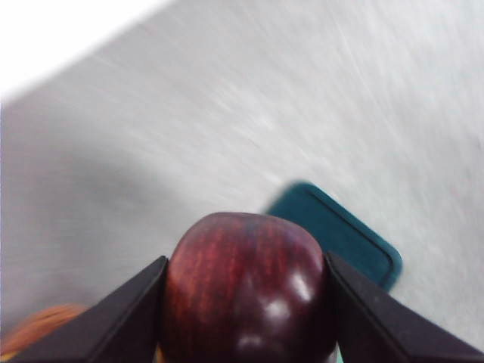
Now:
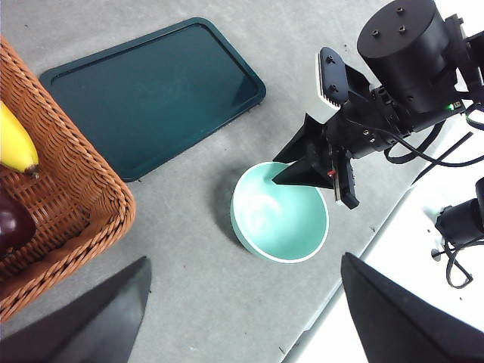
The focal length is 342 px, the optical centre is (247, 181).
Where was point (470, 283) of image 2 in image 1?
out of view
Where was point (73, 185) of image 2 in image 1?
out of view
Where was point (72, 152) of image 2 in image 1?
out of view
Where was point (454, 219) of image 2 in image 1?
out of view
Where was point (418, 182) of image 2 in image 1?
out of view
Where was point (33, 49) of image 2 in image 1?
hidden
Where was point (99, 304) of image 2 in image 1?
on the gripper
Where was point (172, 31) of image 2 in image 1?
[271, 211]
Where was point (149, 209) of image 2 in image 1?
out of view
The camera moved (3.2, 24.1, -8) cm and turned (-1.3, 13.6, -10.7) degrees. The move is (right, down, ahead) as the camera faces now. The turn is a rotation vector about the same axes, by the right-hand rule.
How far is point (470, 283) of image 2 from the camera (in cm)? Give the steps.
In image 1: out of view, so can't triangulate
Depth ≈ 52.4 cm
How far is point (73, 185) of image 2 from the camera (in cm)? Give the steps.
In image 1: out of view, so can't triangulate
Depth ≈ 34.4 cm
